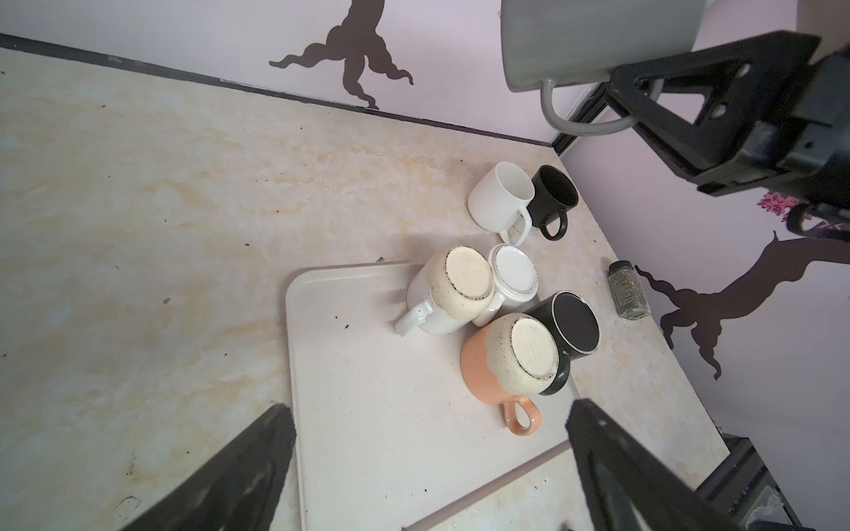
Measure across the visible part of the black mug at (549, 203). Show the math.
Actual size ≈ 10.5 cm
Edge pixels: (539, 227), (563, 172)
Apparent size = √((563 − 539)² + (227 − 172)²) = 60 px
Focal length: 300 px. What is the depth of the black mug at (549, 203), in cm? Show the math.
Distance from the camera = focal length × actual size ÷ apparent size = 300 × 10.5 ÷ 60 = 52.5 cm
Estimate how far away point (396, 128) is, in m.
0.576
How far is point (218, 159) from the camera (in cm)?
39.1
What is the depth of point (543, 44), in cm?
19.5
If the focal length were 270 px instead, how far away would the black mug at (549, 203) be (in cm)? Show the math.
Distance from the camera = focal length × actual size ÷ apparent size = 270 × 10.5 ÷ 60 = 47.2 cm
